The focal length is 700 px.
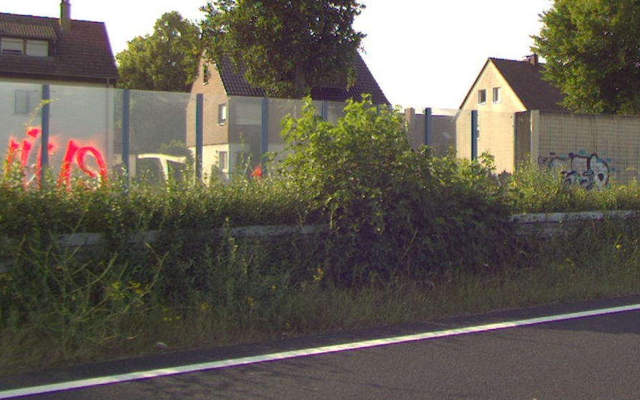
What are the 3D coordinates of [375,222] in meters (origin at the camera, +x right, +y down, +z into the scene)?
(0.57, 0.21, 7.07)

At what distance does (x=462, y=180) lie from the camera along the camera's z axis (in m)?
8.08

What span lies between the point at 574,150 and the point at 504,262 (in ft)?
63.1

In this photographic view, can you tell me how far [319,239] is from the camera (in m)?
7.42

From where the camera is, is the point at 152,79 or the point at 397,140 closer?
the point at 397,140

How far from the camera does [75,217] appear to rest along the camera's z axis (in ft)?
21.2

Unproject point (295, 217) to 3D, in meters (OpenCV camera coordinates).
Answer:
(-0.23, 0.17, 7.30)

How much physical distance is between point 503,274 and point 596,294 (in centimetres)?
109

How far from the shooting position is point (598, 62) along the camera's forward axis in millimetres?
31518

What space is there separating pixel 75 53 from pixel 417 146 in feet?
117

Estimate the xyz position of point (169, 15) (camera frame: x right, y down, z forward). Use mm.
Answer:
(-15252, -18237, 72645)

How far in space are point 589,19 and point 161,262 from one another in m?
27.7

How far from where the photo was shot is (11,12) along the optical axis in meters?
40.8

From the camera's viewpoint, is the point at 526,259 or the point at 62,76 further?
the point at 62,76

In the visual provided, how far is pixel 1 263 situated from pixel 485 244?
4917 mm

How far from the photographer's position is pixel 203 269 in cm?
679

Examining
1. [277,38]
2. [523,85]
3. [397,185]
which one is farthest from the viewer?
[523,85]

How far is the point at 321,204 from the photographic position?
7.46 meters

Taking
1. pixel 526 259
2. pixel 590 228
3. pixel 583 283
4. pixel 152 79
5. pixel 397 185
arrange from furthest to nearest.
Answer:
pixel 152 79 > pixel 590 228 > pixel 526 259 > pixel 583 283 > pixel 397 185

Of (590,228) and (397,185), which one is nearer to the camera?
(397,185)

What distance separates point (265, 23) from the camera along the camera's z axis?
2585 centimetres

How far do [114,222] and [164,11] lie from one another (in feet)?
229

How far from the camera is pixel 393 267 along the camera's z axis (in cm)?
764
